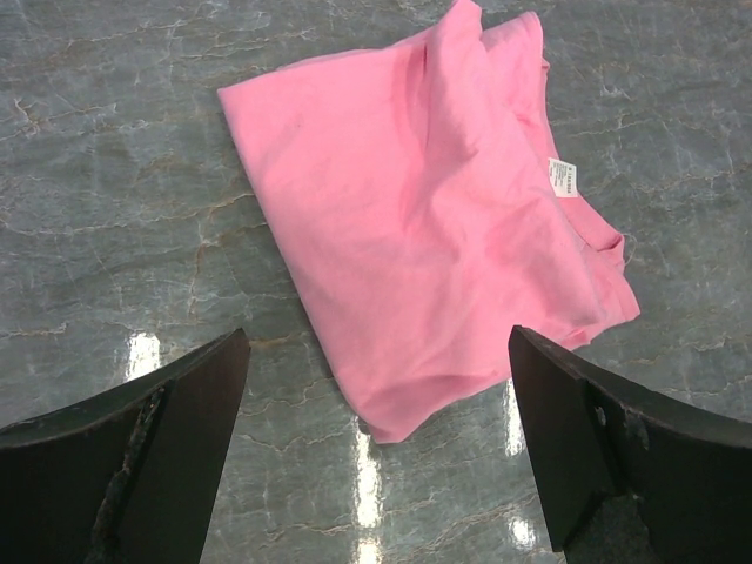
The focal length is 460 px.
**Question:** Tool tip moves 10 centimetres along its heading. Still short of the pink fabric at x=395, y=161 afterwards? Answer yes or no.
**Answer:** Yes.

**Question:** Exercise: find the lateral displacement from the fingertips to the pink fabric.
**Answer:** 1.0 centimetres right.

